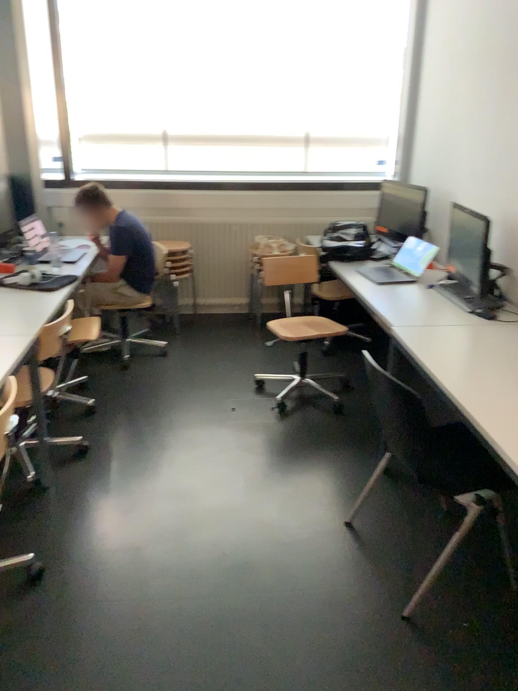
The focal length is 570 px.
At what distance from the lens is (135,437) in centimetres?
304

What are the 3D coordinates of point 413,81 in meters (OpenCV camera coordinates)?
(1.17, -1.94, 4.34)

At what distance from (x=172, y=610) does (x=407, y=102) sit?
3.98 m

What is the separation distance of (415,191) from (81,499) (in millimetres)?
2949

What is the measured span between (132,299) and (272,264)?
3.19 feet

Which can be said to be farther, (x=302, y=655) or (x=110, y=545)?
(x=110, y=545)

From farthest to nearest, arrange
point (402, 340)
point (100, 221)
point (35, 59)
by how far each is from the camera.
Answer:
point (35, 59), point (100, 221), point (402, 340)

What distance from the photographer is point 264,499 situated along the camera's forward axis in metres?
2.57

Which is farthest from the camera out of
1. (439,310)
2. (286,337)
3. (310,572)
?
(286,337)

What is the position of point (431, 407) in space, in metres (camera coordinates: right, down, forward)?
(0.86, 0.35, 2.85)

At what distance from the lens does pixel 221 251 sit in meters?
4.81

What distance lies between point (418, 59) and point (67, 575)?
4071 mm

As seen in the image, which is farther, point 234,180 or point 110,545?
point 234,180

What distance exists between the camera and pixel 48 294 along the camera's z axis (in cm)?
289

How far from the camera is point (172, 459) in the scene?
9.38ft

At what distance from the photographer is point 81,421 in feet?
10.3

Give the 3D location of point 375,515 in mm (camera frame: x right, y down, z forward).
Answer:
(499, 757, 2451)

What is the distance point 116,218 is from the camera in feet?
12.2

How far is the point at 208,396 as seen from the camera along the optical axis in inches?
138

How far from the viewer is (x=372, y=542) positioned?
2.29 meters

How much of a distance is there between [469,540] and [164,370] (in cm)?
226

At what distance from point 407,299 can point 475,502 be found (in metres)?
1.28
